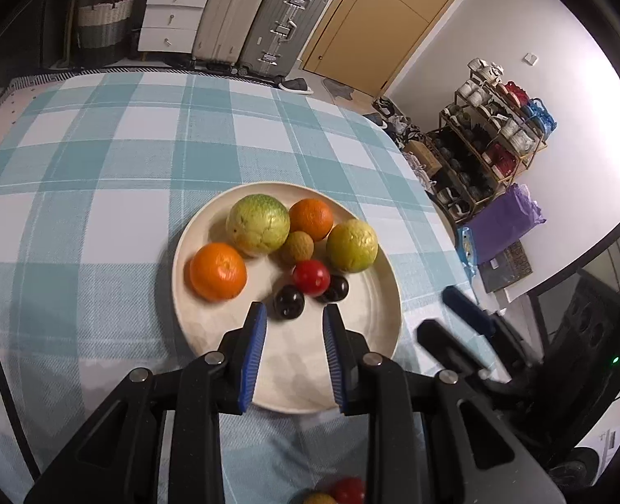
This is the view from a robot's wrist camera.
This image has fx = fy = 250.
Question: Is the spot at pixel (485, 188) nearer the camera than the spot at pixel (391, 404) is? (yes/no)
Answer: No

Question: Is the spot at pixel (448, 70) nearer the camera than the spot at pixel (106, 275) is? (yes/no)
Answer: No

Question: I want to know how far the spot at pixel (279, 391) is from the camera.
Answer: 7.0 in

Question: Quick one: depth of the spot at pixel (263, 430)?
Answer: 6.4 in

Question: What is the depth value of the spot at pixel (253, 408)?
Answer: 6.7 in

